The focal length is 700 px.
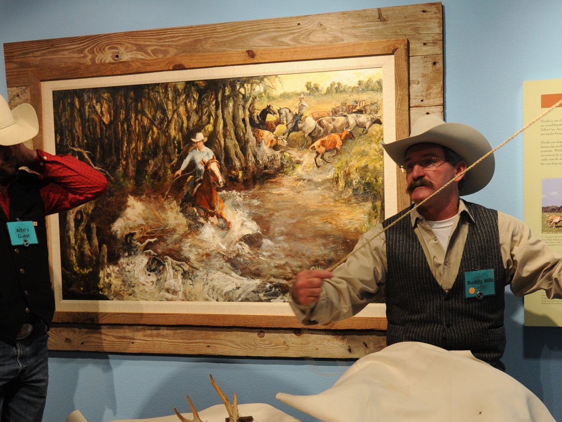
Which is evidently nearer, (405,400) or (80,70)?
(405,400)

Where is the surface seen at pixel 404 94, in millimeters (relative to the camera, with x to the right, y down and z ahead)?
(555, -527, 3288)

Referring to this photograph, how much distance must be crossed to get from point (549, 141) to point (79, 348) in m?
2.49

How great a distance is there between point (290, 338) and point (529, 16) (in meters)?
1.81

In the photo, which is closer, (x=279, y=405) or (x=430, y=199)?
(x=430, y=199)

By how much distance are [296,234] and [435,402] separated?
129 cm

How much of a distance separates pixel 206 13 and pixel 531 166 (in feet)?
5.62

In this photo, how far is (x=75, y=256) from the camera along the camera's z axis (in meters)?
3.66

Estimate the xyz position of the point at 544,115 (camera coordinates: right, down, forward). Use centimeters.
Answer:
(107, -39, 297)

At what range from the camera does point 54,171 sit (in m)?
3.09

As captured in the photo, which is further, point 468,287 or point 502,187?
point 502,187

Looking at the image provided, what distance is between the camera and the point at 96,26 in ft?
12.1

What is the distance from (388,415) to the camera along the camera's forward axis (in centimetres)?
226

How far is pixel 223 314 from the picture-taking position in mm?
3482

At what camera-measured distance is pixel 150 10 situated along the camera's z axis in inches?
143

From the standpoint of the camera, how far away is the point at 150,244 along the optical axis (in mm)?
3575

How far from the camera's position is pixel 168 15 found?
3.62 m

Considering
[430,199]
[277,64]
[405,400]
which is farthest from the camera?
[277,64]

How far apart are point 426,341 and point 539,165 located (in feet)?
3.28

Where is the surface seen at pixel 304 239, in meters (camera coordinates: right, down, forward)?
(0.11, 0.14, 3.40)

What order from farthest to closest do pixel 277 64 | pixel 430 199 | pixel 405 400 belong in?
pixel 277 64, pixel 430 199, pixel 405 400

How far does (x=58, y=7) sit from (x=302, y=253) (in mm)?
1844

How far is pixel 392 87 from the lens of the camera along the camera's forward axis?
3307 mm
